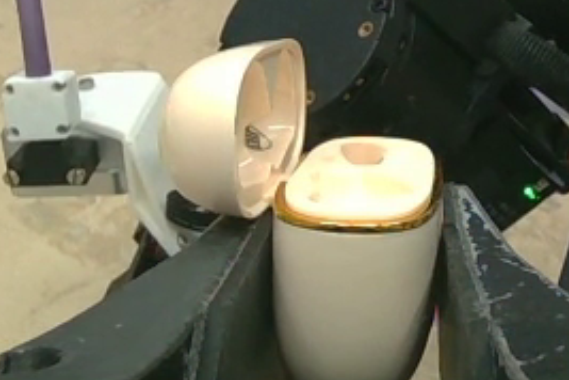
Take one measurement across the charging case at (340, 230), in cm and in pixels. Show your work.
True span ≈ 4.8 cm
Edge pixels: (230, 50), (419, 359)
Span in the image = √((419 - 230)² + (359 - 50)²) = 362 px
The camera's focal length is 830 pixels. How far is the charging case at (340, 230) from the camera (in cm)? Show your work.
Depth = focal length · true span / span in the image = 830 · 4.8 / 362 = 11.0 cm
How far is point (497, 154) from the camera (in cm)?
25.6
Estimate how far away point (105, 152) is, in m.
0.258
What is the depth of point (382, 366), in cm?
10.6
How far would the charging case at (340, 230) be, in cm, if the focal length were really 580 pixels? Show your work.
Depth = focal length · true span / span in the image = 580 · 4.8 / 362 = 7.7 cm
